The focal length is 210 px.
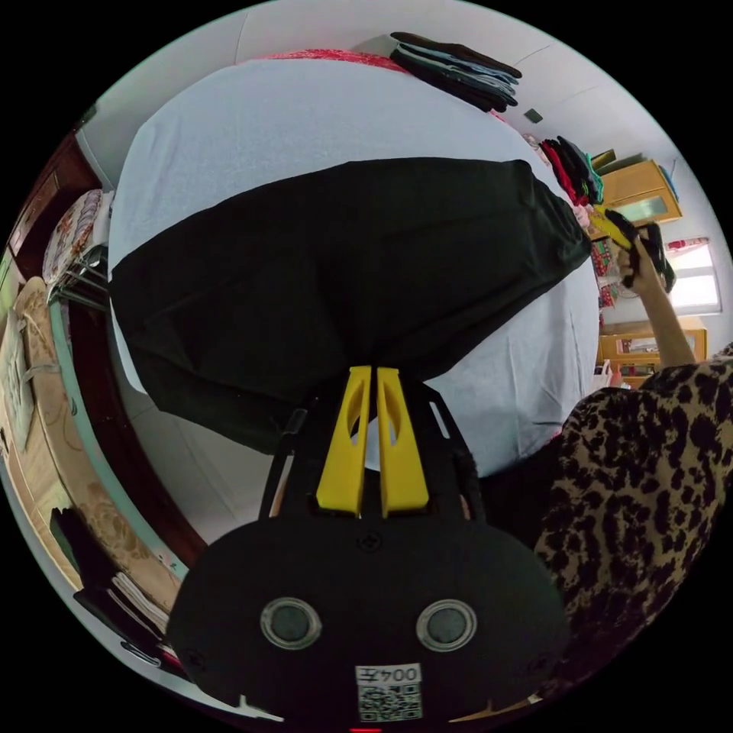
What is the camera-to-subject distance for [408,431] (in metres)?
0.083

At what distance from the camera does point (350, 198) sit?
0.510ft

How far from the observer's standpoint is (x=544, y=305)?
275 millimetres

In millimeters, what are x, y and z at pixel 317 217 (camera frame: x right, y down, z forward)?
(-43, -129, 147)

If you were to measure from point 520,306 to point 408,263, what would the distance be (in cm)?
18.2

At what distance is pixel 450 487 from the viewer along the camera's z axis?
0.063 metres

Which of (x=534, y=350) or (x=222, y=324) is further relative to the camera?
(x=534, y=350)

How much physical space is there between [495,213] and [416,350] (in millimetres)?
252

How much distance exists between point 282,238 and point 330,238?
0.038 metres

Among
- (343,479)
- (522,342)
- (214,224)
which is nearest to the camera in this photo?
(343,479)

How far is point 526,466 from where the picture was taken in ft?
0.821

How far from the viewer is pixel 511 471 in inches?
9.69

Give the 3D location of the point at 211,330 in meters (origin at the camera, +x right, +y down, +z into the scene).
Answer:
(-0.110, -0.030, 0.124)

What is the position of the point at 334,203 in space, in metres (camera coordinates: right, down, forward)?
(-0.031, -0.148, 0.151)

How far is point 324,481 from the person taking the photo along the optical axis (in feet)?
0.214

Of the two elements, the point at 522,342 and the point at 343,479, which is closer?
the point at 343,479

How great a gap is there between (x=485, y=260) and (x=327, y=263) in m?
0.184

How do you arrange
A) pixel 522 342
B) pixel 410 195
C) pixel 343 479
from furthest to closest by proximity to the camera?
pixel 522 342
pixel 410 195
pixel 343 479

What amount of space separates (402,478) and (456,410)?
160 millimetres

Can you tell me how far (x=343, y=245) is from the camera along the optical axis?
0.154 metres

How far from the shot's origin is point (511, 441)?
0.791 ft

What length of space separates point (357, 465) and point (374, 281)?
142 mm
